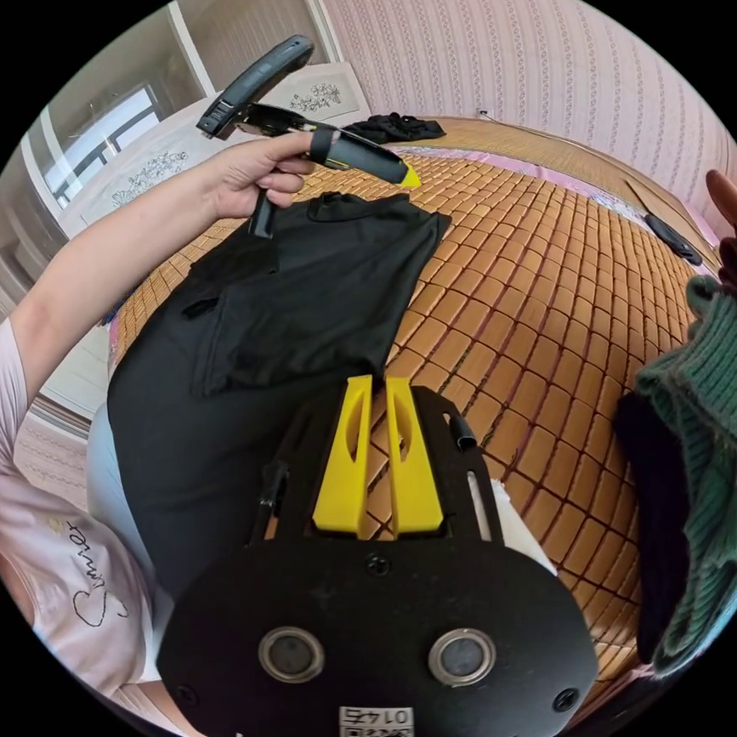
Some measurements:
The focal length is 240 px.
| nearer to lens (point column 235, row 224 / point column 448, row 245) | Point column 448, row 245. |
| depth to point column 405, row 476 | 6.8 centimeters. |
| point column 405, row 476 → point column 235, row 224 length | 75.0 centimeters. |
| est. distance point column 523, row 512 to point column 448, row 245 | 32.3 centimeters. |
| closest between point column 436, row 268 and point column 523, row 512 | Point column 523, row 512. |
| point column 549, row 361 to point column 436, row 268 dist | 17.3 centimeters. |
| point column 290, row 406 camera distance | 23.0 centimeters. |
